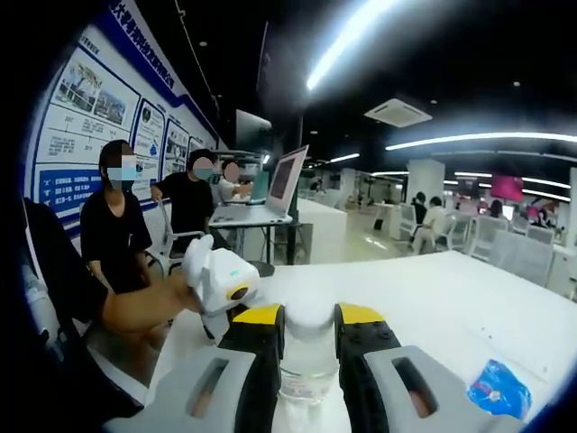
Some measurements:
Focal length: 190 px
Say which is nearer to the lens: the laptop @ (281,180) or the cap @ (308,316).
The cap is in front.
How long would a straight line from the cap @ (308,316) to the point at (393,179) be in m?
My estimate is 5.53 metres.
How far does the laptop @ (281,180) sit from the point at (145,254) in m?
I get 0.87 metres.
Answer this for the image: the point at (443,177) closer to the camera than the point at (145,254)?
Nope.
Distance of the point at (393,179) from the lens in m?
Roughly 4.91 metres from the viewpoint.
